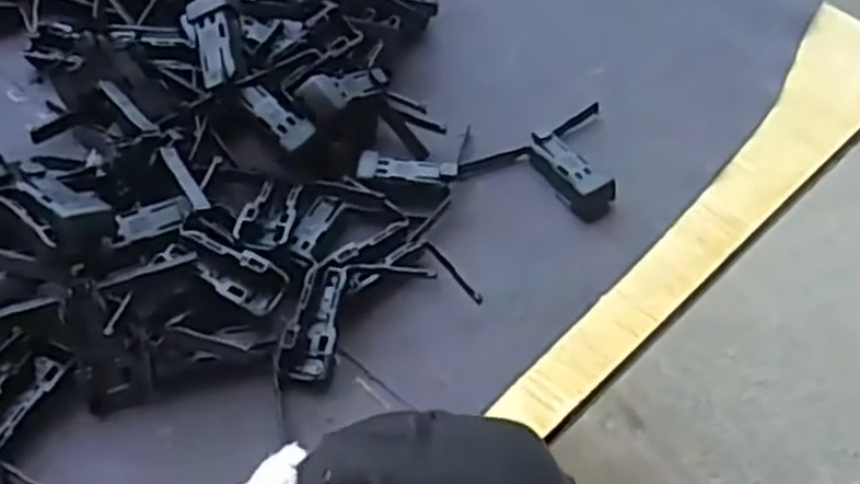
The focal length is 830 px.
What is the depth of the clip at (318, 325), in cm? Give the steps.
Edges: (320, 267), (303, 382)
Real span ≈ 4.6 cm
Span in the image = √((320 − 303)² + (382 − 267)²) = 116 px
Distance = focal length × real span ÷ span in the image = 830 × 4.6 ÷ 116 = 32.9 cm
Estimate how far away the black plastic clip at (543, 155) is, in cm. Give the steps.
Edges: (458, 174), (599, 110)
Real span ≈ 7.4 cm
Span in the image = √((599 − 458)² + (174 − 110)²) = 155 px
Distance = focal length × real span ÷ span in the image = 830 × 7.4 ÷ 155 = 39.6 cm
